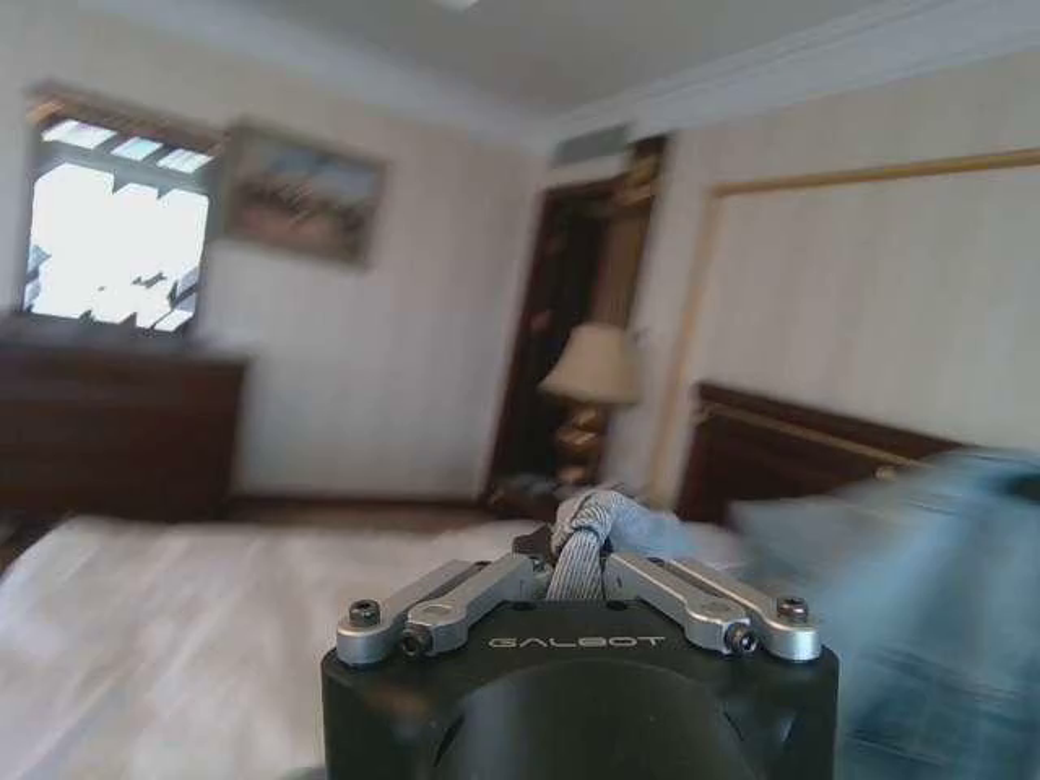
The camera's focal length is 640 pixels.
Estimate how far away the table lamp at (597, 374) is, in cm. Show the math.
Actual span ≈ 61.6 cm
Opposite edges: (557, 449), (622, 331)
Span in pixels = √((622 − 557)² + (449 − 331)²) = 135 px
Distance from the camera = focal length × actual span ÷ span in pixels = 640 × 61.6 ÷ 135 = 292.0 cm
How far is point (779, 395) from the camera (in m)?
2.31
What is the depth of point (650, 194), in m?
3.04
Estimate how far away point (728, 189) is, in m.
2.62
